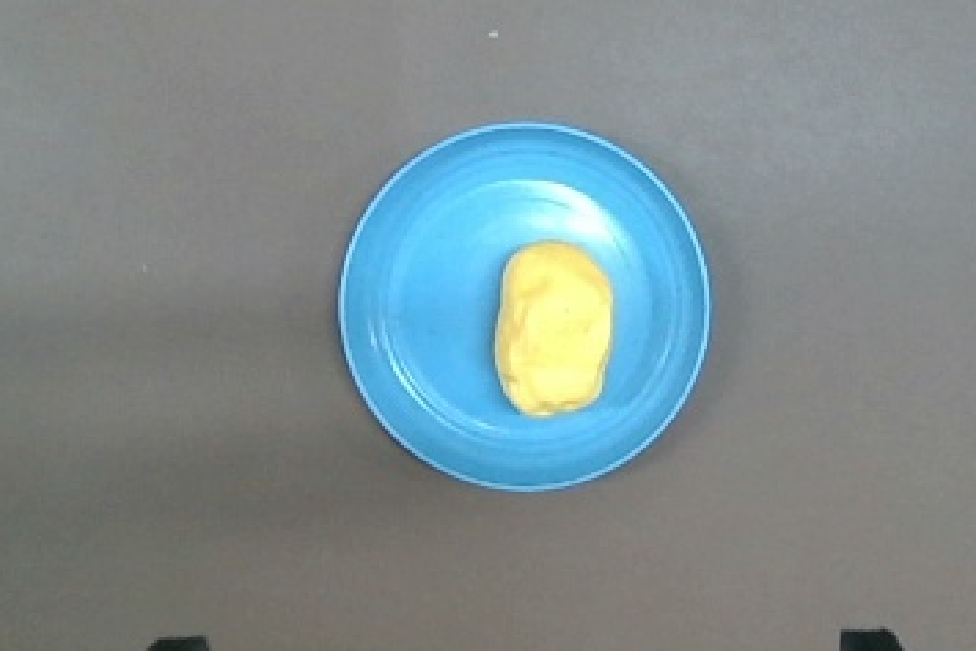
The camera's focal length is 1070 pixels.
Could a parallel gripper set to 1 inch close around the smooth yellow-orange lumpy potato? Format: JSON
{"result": false}
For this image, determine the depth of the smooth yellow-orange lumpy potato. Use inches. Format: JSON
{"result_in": 21.4}
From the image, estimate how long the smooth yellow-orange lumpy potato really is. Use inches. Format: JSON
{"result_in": 3.5}
